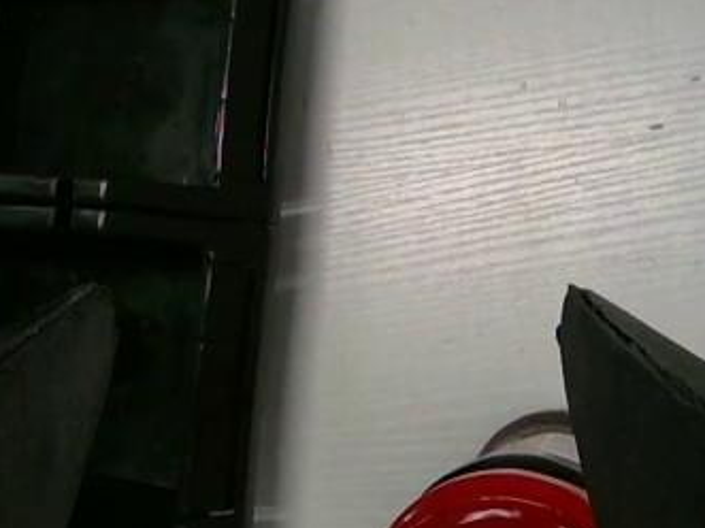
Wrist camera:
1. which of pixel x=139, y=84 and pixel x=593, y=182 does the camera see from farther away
Pixel x=139, y=84.
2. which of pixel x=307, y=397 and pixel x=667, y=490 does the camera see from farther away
Pixel x=307, y=397.
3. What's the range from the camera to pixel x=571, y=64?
About 30.9 centimeters.
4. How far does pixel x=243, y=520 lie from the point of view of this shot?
About 31.6 centimeters.
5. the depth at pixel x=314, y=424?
About 33.7 centimeters.
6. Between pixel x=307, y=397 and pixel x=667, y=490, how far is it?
About 24.9 centimeters.
